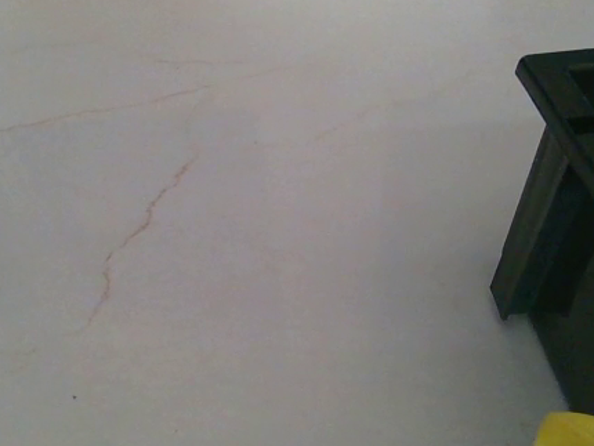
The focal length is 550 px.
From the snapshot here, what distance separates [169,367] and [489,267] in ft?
0.403

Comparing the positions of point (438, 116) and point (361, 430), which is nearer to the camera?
point (361, 430)

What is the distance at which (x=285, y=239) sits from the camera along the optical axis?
0.223 meters

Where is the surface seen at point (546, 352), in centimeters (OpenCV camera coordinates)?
(7.9, 4.2, 17.8)

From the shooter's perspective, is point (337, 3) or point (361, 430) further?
point (337, 3)

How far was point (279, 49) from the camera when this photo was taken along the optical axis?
332mm

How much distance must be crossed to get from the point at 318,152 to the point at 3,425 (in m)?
0.173

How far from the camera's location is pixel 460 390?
174 millimetres

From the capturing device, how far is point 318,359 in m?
0.184

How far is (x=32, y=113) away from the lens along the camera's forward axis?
301 millimetres

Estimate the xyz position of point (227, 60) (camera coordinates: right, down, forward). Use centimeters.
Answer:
(-4.2, -9.8, 32.8)

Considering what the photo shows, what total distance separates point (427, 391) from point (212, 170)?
140mm

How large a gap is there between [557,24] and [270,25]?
0.170 metres

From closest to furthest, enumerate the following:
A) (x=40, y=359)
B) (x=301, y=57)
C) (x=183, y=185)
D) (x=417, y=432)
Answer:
(x=417, y=432) → (x=40, y=359) → (x=183, y=185) → (x=301, y=57)

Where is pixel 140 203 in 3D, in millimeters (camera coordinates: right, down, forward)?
(-72, -9, 243)

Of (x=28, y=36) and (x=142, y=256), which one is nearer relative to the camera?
(x=142, y=256)

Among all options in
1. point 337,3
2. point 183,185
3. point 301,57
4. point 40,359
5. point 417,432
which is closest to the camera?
point 417,432

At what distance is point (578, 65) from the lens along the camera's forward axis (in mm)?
156

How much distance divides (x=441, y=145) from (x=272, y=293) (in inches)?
4.41

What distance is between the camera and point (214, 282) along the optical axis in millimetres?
209

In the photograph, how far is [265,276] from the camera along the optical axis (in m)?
0.210

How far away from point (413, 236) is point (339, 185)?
0.139ft

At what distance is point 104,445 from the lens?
16.5 cm
